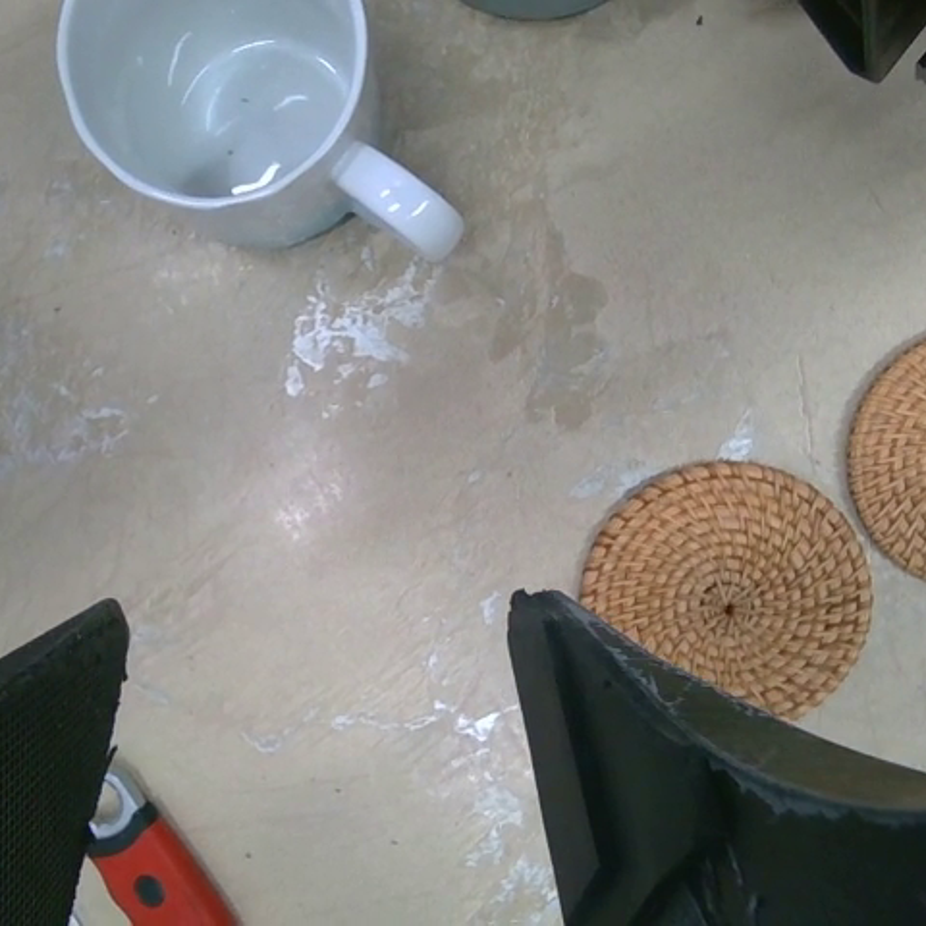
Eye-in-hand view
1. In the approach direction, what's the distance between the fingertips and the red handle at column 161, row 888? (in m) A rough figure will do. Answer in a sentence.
Along the tool axis, the red handle at column 161, row 888 sits beyond the tool tip by 0.02 m.
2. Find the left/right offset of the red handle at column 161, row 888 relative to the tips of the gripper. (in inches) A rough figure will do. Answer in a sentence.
To be in line with the red handle at column 161, row 888, the fingertips should slide 3 in left.
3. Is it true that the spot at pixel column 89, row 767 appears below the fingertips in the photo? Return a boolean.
True.
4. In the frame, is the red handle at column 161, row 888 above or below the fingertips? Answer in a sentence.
In the frame, the red handle at column 161, row 888 is below the fingertips.
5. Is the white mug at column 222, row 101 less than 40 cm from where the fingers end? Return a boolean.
true
